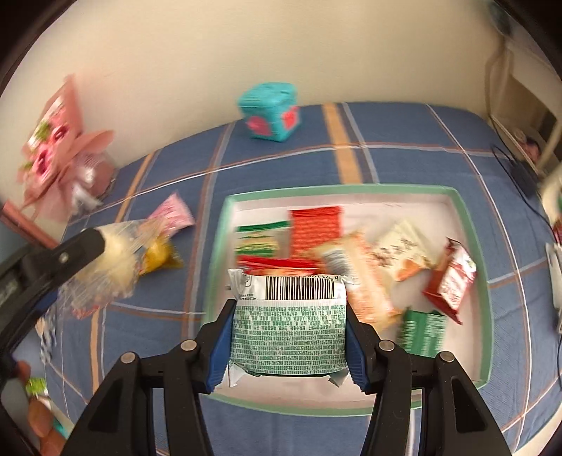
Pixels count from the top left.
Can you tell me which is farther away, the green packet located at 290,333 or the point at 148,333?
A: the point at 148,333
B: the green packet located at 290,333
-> A: the point at 148,333
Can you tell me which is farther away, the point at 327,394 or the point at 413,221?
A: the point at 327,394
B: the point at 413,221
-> B: the point at 413,221
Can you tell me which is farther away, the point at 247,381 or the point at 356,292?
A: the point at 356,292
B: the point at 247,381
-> B: the point at 247,381
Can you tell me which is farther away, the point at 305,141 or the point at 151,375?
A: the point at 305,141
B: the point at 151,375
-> A: the point at 305,141
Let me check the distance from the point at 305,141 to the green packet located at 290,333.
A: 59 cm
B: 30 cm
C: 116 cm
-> B: 30 cm
